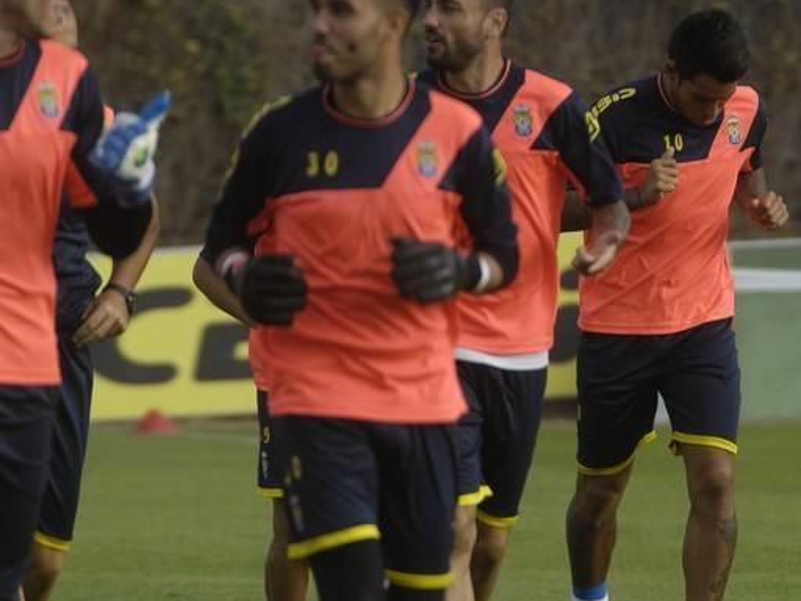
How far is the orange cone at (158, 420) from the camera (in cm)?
4087.5
